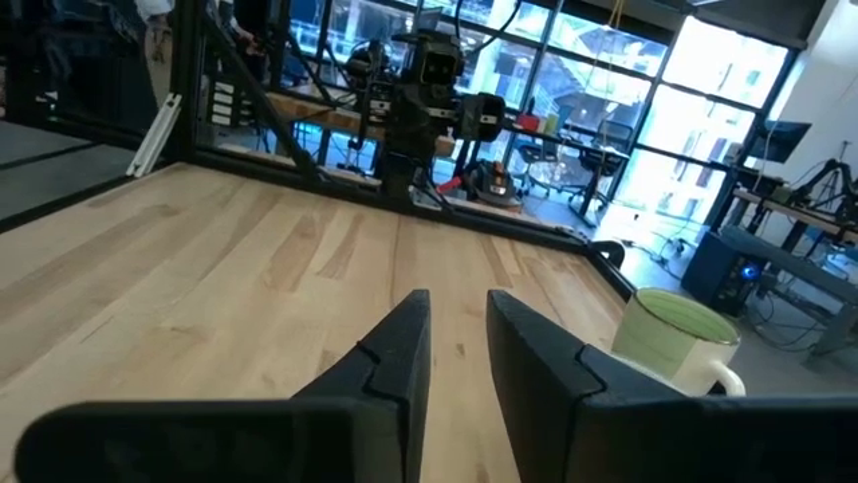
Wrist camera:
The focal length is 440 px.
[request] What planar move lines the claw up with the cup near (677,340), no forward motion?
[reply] right: 18.7 cm; down: 13.9 cm
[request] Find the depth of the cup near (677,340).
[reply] 34.2 cm
